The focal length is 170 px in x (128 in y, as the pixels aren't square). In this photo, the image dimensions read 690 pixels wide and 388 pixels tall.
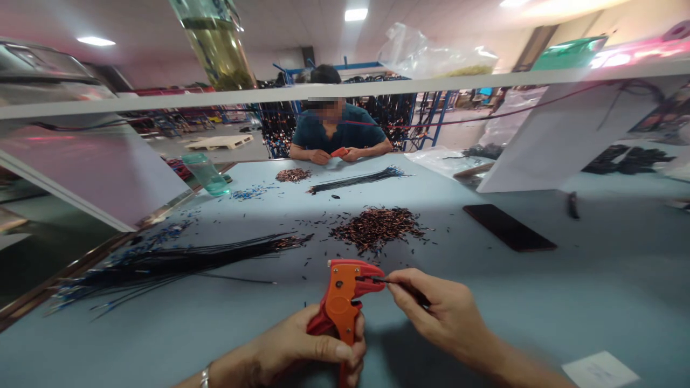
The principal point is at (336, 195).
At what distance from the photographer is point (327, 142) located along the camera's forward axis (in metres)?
0.901

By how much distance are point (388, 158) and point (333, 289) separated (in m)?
0.764

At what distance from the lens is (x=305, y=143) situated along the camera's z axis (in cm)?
91.9

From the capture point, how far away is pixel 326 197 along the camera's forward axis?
21.40 inches

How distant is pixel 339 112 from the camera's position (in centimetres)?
77.9

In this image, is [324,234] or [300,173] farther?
[300,173]

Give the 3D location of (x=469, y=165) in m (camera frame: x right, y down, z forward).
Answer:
(0.503, -0.153, 0.644)

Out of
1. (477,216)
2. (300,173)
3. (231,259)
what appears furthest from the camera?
(300,173)

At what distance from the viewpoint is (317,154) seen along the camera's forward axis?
0.714 meters

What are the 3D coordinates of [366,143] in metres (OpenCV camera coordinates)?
(0.152, -0.354, 0.873)

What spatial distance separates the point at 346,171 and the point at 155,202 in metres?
0.636

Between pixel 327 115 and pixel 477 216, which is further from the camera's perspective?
pixel 327 115

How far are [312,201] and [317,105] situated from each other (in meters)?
0.577

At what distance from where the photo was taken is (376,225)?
409 mm

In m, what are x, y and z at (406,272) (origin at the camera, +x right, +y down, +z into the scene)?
(0.081, 0.120, 0.199)

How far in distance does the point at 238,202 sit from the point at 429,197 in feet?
1.960

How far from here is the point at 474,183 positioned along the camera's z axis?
0.538m

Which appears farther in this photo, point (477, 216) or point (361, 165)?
point (361, 165)

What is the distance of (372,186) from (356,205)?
14.6 cm

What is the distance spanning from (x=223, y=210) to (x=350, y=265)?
478 mm

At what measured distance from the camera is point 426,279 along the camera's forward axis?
0.185 metres

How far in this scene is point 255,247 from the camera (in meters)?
0.370

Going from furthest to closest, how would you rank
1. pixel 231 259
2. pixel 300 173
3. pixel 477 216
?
pixel 300 173 → pixel 477 216 → pixel 231 259
